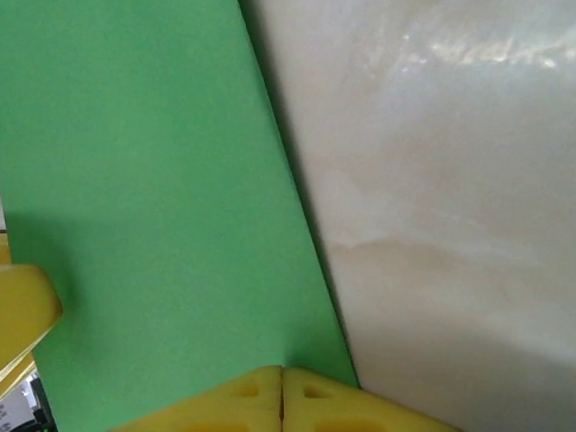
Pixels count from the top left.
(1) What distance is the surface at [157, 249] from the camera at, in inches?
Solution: 3.8
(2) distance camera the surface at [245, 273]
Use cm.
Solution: 8.4
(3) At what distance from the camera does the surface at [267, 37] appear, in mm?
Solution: 71
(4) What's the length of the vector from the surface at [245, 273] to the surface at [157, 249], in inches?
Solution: 0.9
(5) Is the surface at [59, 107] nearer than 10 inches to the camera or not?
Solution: yes
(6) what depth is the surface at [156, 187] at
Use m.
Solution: 0.092
